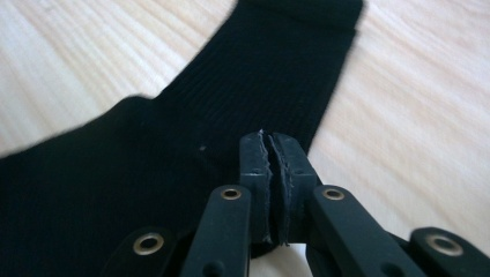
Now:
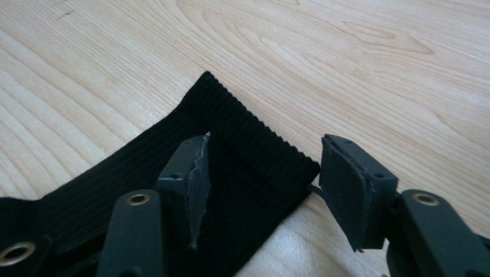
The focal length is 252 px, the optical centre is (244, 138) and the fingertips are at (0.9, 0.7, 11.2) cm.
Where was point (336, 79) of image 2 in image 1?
[439, 45]
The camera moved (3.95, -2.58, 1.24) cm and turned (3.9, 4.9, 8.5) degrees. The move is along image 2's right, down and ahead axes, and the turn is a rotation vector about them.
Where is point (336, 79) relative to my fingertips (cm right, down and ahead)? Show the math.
In image 1: (439, 45)
Lens distortion: small
Without the rotation = (439, 45) rotated by (-3.9, -4.9, -8.5) degrees = (389, 45)
Disparity in x = 389 - 336 = 53 px
Pixels from centre = 389 - 244 = 145 px
Depth = (focal length × move right - pixels from centre × move ahead) / disparity = (252 × 3.95 - 145 × 1.24) / 53 = (995.4 - 179.8) / 53 = 815.6 / 53 = 15.4 cm
Right of the camera = (x - centre x) × depth / focal length = (336 - 244) × 15.4 / 252 = 5.6 cm
Down from the camera = (y - centre y) × depth / focal length = (79 - 138) × 15.4 / 252 = -3.6 cm
Offset = (right, down, depth) - fingertips = (5.6, -3.6, 15.4) - (0.9, 0.7, 11.2) = (4.7, -4.3, 4.2) cm
If I closed now, would that point be between the fingertips? no
